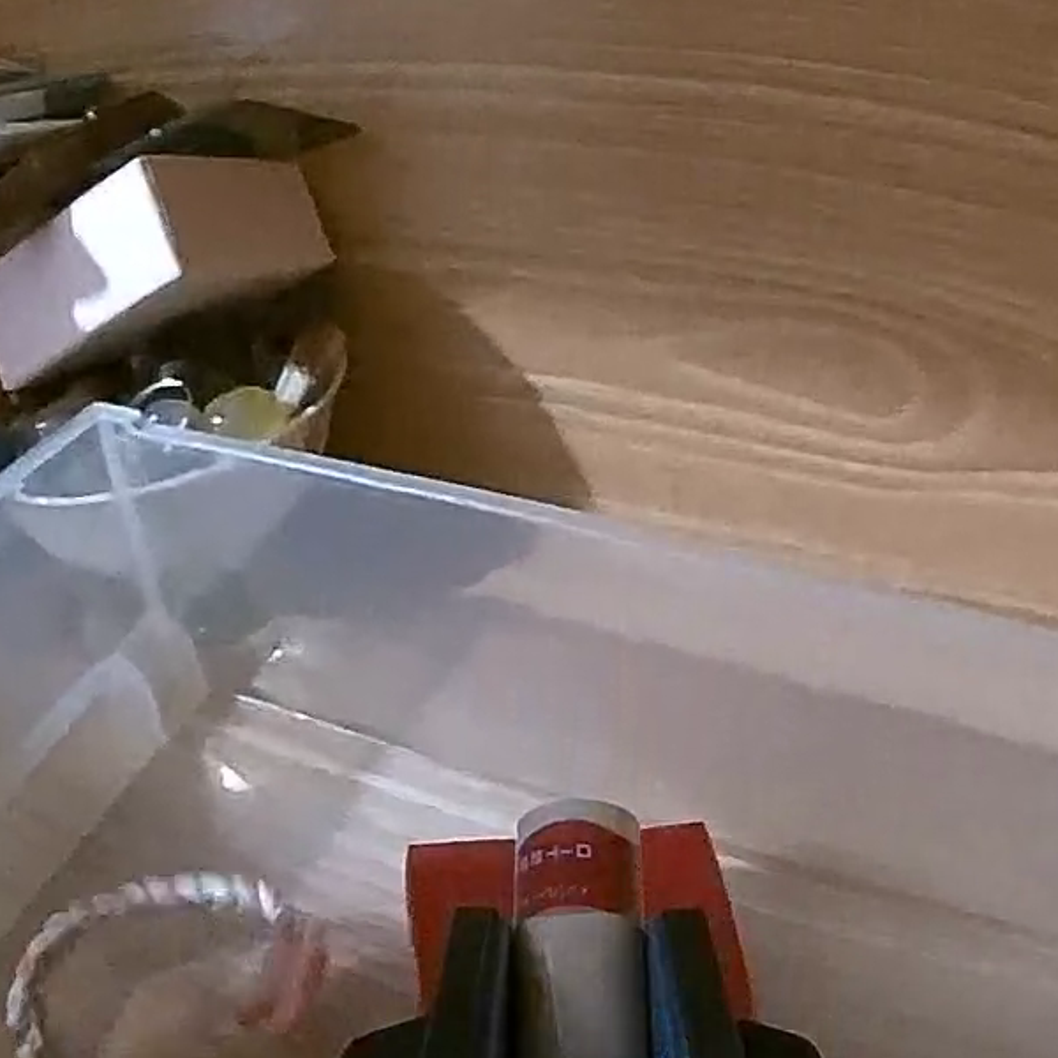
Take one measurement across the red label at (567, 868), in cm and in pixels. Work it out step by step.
True size ≈ 1.4 cm
Edges: (514, 870), (636, 867)
Size in the image = √((636 - 514)² + (870 - 867)²) = 122 px
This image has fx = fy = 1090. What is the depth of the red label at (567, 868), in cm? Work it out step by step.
Distance from the camera = focal length · true size / size in the image = 1090 · 1.4 / 122 = 12.5 cm
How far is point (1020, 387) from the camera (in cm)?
24.6
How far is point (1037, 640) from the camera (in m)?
0.167
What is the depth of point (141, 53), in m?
0.271
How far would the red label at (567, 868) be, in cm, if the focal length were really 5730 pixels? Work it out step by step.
Distance from the camera = focal length · true size / size in the image = 5730 · 1.4 / 122 = 65.8 cm
